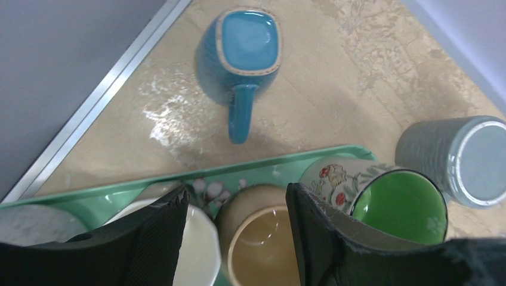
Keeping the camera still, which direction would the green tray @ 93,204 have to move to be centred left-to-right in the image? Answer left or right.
right
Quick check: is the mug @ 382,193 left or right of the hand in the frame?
right
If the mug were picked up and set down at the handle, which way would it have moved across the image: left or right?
left
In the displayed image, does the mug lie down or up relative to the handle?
down
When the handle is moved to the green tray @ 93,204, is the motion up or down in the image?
down
